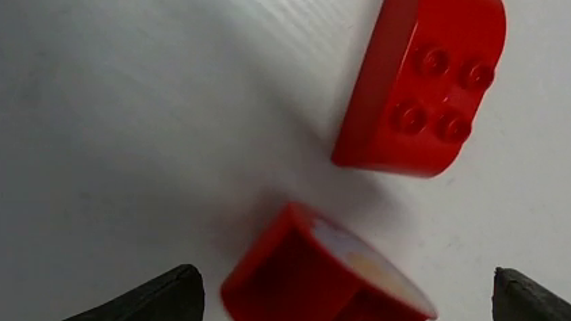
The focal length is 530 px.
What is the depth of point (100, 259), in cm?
14.9
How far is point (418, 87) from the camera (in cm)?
14.4
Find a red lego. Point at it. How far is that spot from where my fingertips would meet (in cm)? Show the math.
Where the fingertips would meet: at (345, 279), depth ≈ 14.9 cm
Red lego: at (426, 72), depth ≈ 13.9 cm
Forward = object depth - fingertip depth = 13.9 - 14.9 = -1.0 cm
Right of the fingertips ≈ 2.2 cm
Down from the fingertips ≈ -5.5 cm
Straight-line distance = √(forward² + right² + down²) = √((-1.0)² + 2.2² + (-5.5)²) = 6.0 cm
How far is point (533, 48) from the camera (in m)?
0.18
